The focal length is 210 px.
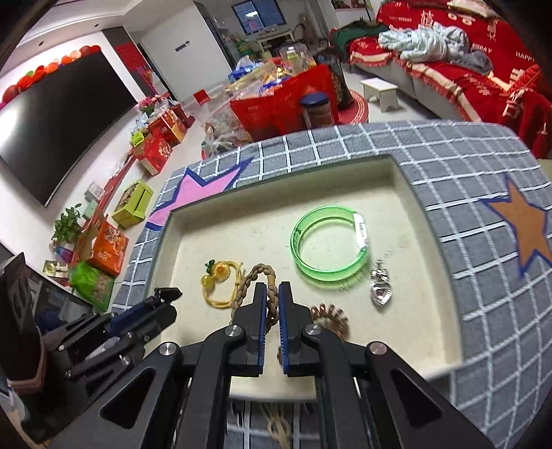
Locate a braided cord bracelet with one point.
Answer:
(260, 276)

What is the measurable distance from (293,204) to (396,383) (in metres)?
0.210

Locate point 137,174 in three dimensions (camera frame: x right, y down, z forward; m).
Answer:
(-1.343, -0.621, 1.776)

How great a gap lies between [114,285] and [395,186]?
167.0 cm

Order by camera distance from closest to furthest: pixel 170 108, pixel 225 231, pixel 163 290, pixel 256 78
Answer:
1. pixel 163 290
2. pixel 225 231
3. pixel 256 78
4. pixel 170 108

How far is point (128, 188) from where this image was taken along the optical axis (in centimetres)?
160.2

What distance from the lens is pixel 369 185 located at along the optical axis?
214 mm

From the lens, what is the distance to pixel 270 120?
57.4cm

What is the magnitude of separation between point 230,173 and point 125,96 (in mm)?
2811

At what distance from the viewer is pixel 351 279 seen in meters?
0.171

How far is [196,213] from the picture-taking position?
0.270m

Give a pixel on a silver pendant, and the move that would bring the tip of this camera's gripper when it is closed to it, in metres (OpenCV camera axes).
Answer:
(380, 288), offset (0.088, 0.006, 0.023)

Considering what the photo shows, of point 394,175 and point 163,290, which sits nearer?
point 163,290

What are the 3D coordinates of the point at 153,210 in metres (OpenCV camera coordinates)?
(-0.225, -0.050, 0.364)

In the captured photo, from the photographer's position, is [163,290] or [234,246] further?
[234,246]

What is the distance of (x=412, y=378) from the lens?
4.4 cm

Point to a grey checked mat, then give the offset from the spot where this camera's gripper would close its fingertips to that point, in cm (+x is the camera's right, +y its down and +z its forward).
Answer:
(431,162), offset (20.8, -13.1, 7.5)

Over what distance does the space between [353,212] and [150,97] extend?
11.124ft

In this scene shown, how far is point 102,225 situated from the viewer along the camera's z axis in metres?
1.180

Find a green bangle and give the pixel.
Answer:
[328,249]

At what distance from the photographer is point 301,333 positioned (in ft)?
0.241
